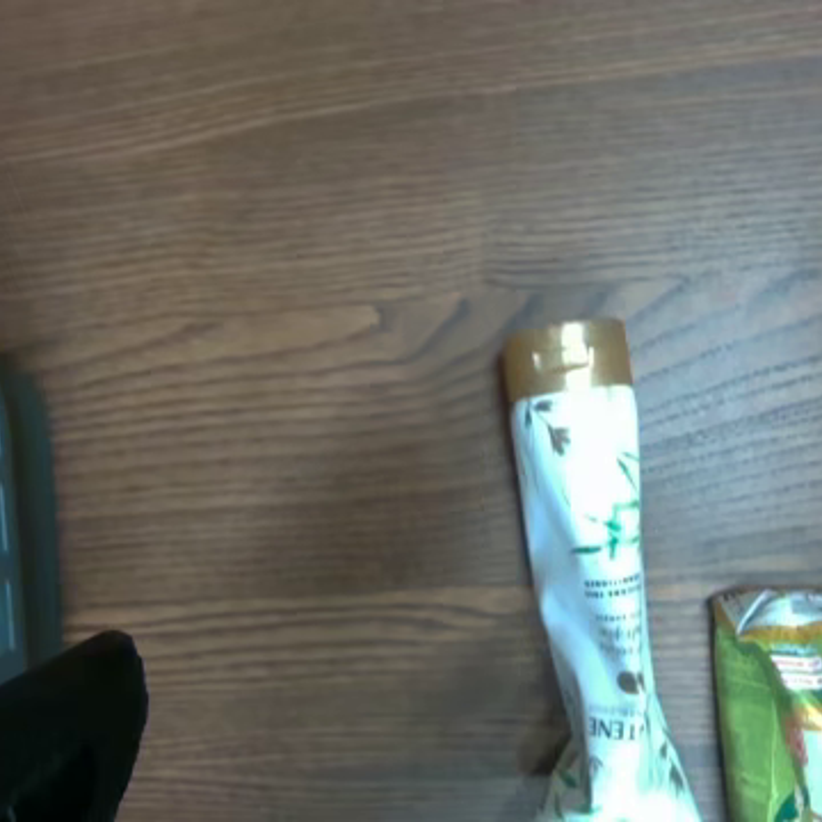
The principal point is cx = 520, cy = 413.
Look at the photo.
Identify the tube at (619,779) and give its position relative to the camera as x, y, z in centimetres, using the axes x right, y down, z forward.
[3.4, 12.3, 24.8]
